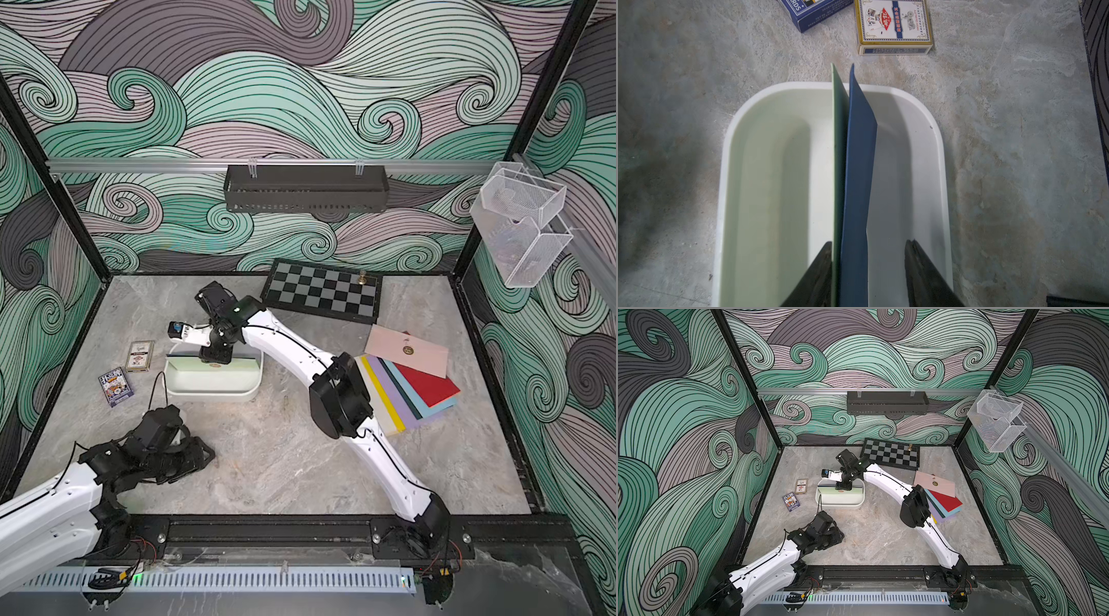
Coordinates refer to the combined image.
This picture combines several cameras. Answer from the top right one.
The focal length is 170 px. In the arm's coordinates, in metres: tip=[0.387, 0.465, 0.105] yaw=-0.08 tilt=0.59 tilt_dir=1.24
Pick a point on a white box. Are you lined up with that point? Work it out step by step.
White box: pixel (940, 159)
Spot straight below the gripper: (854, 211)
Error right in the image ~ 0.066 m
Error up in the image ~ 0.050 m
Image right, in the arm's axes = (cos(yaw), sin(yaw)) = (cos(-0.08), sin(-0.08)) = (0.997, -0.080)
Image up, in the arm's axes = (-sin(yaw), cos(yaw)) = (0.080, 0.997)
Move = error right * image right + error up * image up = 0.066 * (0.997, -0.080) + 0.050 * (0.080, 0.997) = (0.070, 0.045) m
Goal = tip + move = (0.387, 0.465) + (0.070, 0.045) = (0.457, 0.510) m
Distance to move = sqrt(0.070**2 + 0.045**2) = 0.083 m
Lined up (within 0.02 m)? 0.083 >= 0.02, so no
